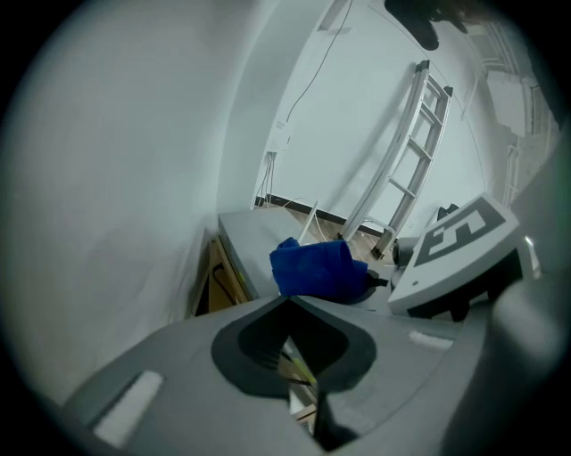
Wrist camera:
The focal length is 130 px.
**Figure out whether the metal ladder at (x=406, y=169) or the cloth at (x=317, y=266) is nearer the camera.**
cloth

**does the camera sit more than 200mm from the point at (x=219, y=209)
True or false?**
True.

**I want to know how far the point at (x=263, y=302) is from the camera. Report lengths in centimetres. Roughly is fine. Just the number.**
9

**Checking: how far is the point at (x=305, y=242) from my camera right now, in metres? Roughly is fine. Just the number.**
0.34

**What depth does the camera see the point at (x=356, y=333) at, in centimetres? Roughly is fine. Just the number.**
5

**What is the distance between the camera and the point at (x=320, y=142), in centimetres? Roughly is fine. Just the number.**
95

